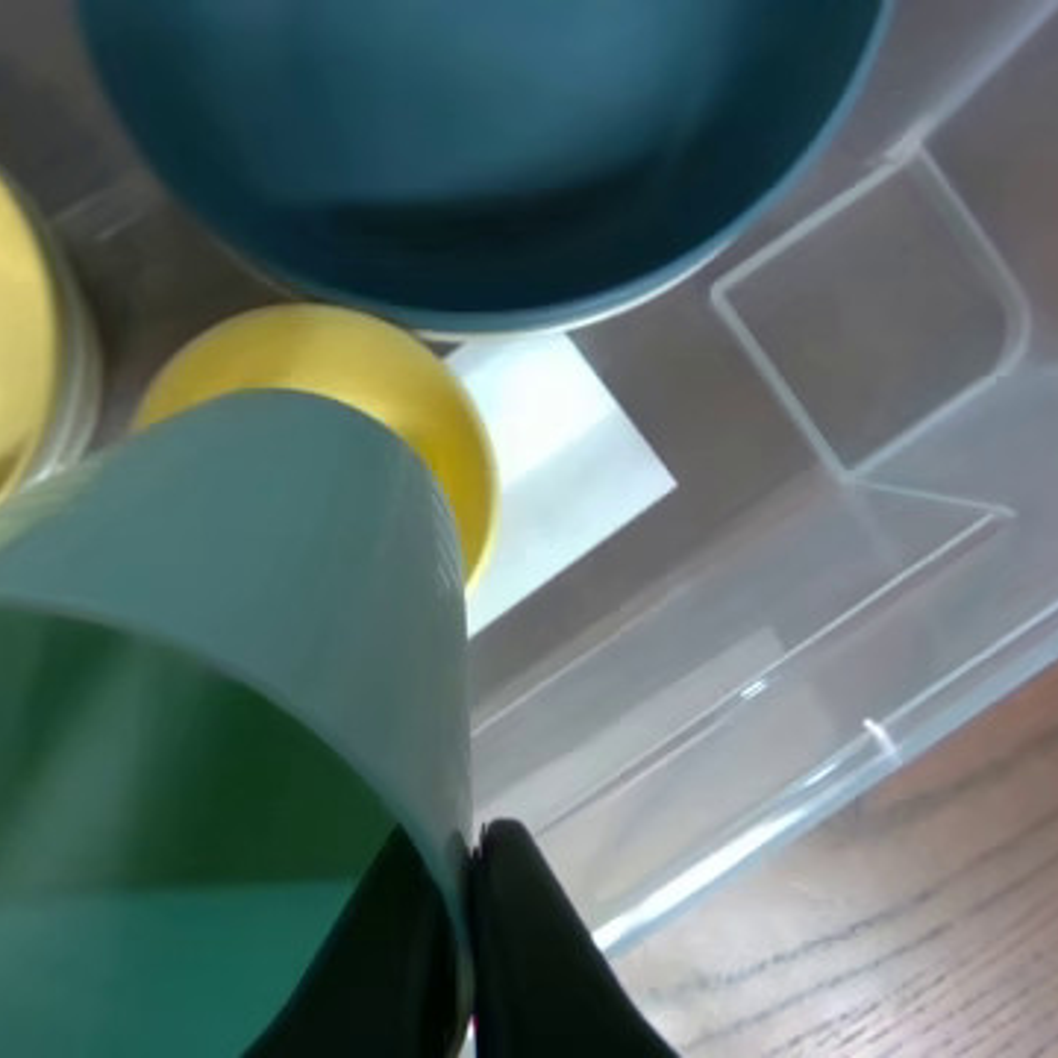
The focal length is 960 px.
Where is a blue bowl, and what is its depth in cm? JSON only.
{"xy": [474, 163], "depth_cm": 24.8}
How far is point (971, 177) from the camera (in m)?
0.283
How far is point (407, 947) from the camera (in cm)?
6.9
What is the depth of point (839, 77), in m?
0.188
